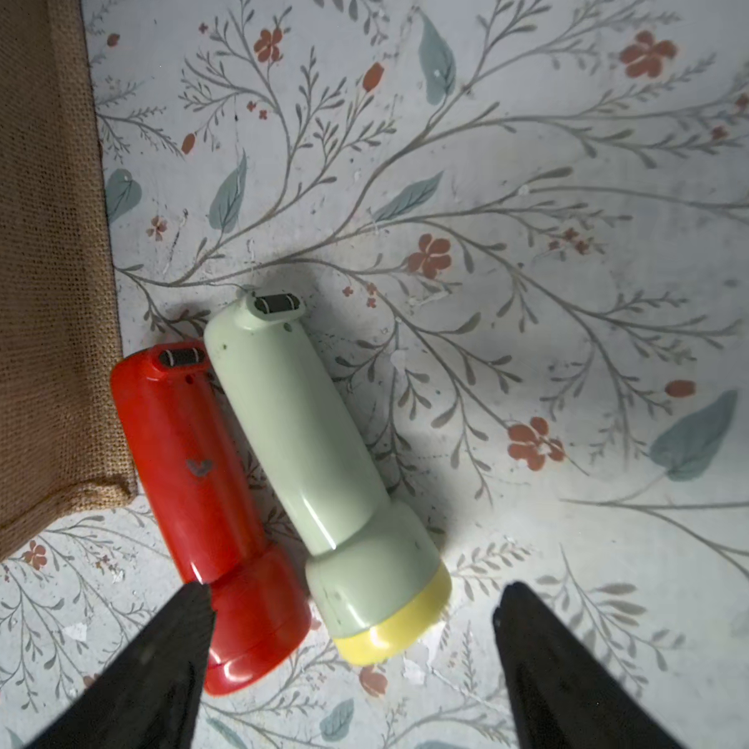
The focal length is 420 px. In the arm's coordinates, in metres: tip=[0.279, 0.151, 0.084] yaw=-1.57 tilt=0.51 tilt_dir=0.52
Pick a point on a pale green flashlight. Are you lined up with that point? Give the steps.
Pale green flashlight: at (316, 467)
Spot straight below the gripper: (397, 532)
Gap right in the image ≈ -0.028 m
Gap up in the image ≈ 0.018 m
Image right, in the arm's axes = (cos(yaw), sin(yaw)) = (cos(-1.57), sin(-1.57)) = (0.001, -1.000)
Image up, in the arm's axes = (-sin(yaw), cos(yaw)) = (1.000, 0.001)
Move = gap right · image right + gap up · image up = -0.028 · (0.001, -1.000) + 0.018 · (1.000, 0.001) = (0.018, 0.028) m
Goal = tip + move = (0.279, 0.151) + (0.018, 0.028) = (0.297, 0.179) m
Length of the move = √(0.018² + 0.028²) = 0.033 m
Lined up (within 0.02 m)? 0.033 ≥ 0.02, so no
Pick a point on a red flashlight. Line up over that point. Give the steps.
Red flashlight: at (205, 492)
Spot straight below the gripper: (397, 532)
Gap right in the image ≈ -0.073 m
Gap up in the image ≈ 0.006 m
Image right, in the arm's axes = (cos(yaw), sin(yaw)) = (cos(-1.57), sin(-1.57)) = (0.001, -1.000)
Image up, in the arm's axes = (-sin(yaw), cos(yaw)) = (1.000, 0.001)
Move = gap right · image right + gap up · image up = -0.073 · (0.001, -1.000) + 0.006 · (1.000, 0.001) = (0.006, 0.073) m
Goal = tip + move = (0.279, 0.151) + (0.006, 0.073) = (0.285, 0.224) m
Length of the move = √(0.006² + 0.073²) = 0.073 m
Already lined up (within 0.02 m)? 0.073 ≥ 0.02, so no
